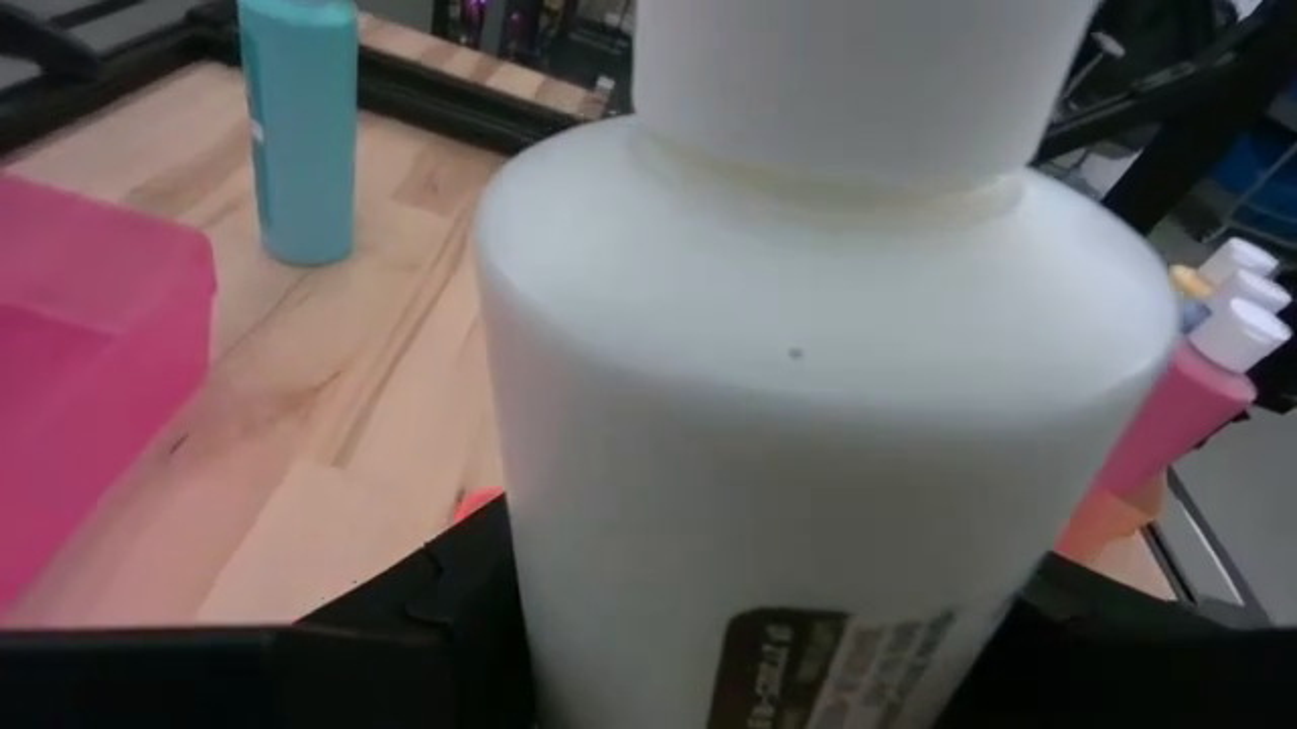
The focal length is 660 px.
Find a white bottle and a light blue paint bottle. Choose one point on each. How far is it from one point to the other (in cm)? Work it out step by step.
White bottle: pixel (831, 327), depth ≈ 4.0 cm
Light blue paint bottle: pixel (298, 37), depth ≈ 29.1 cm
Gap in the image plane ≈ 22.4 cm
Depth gap = 29.1 - 4.0 = 25.1 cm
Total distance = √(gap in the image plane² + depth gap²) = √(22.4² + 25.1²) = 33.6 cm
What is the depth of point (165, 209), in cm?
37.2
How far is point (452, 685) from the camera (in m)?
0.054
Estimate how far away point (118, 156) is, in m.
0.392
